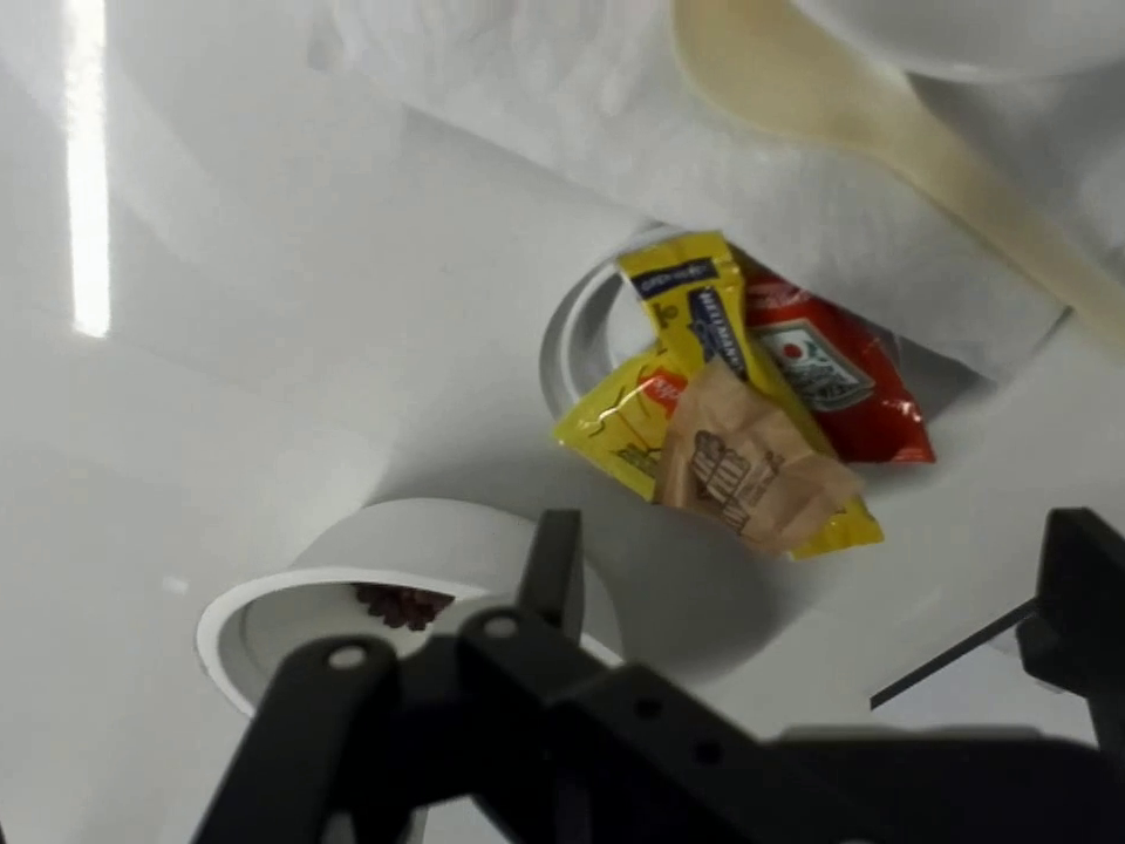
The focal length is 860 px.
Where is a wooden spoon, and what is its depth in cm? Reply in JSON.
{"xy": [768, 66], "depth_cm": 16.9}
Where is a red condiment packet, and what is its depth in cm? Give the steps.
Position in the image: (824, 347)
Edges: (798, 394), (877, 338)
Size in the image = sqrt((877 - 798)^2 + (394 - 338)^2) = 97 px
Physical size: about 2.5 cm
Depth = focal length * physical size / size in the image = 860 * 2.5 / 97 = 22.2 cm
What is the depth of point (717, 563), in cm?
30.3
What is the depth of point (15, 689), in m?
0.46
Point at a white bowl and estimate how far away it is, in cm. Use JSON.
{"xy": [949, 39], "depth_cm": 15.4}
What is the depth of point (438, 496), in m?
0.29
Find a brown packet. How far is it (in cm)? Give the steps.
Position in the image: (741, 472)
Edges: (672, 417), (814, 533)
Size in the image = sqrt((814 - 672)^2 + (533 - 417)^2) = 183 px
Physical size: about 4.8 cm
Depth = focal length * physical size / size in the image = 860 * 4.8 / 183 = 22.6 cm
